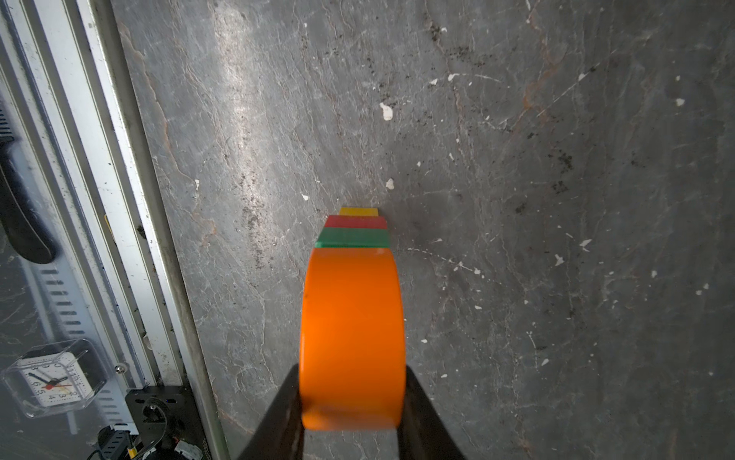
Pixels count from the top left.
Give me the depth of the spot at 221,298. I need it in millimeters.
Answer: about 253 mm
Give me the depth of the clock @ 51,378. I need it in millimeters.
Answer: about 251 mm
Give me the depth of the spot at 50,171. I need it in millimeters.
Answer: about 212 mm
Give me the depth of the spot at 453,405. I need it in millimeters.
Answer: about 295 mm
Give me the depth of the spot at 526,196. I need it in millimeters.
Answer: about 216 mm
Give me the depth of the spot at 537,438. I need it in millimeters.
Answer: about 310 mm
